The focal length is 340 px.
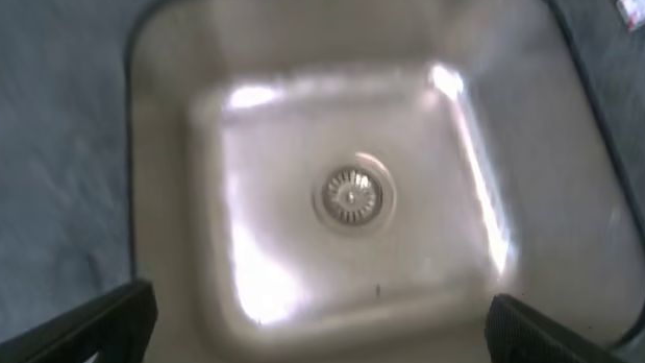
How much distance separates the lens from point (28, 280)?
0.237m

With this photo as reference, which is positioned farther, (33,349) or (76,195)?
(76,195)

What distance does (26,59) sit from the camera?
0.938 feet

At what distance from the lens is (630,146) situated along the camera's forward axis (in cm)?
31.6

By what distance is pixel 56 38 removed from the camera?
293 mm

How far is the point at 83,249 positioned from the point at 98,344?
0.215 m

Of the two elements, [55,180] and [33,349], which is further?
[55,180]

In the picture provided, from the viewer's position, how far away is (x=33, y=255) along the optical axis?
243 mm

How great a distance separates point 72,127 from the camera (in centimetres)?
26.7

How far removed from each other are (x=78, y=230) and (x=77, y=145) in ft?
0.219

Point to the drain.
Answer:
[351,193]

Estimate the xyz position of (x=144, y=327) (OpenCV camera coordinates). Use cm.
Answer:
(-4.8, 3.9, 9.0)

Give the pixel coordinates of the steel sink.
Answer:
[177,151]

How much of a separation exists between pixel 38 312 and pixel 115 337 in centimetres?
22.1

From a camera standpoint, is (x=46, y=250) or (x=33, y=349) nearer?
(x=33, y=349)

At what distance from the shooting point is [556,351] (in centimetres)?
6.9

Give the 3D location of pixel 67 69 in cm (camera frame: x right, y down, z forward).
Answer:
(-21.5, -9.4, 28.5)

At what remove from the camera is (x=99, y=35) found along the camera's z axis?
294mm

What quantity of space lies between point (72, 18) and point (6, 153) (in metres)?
0.130
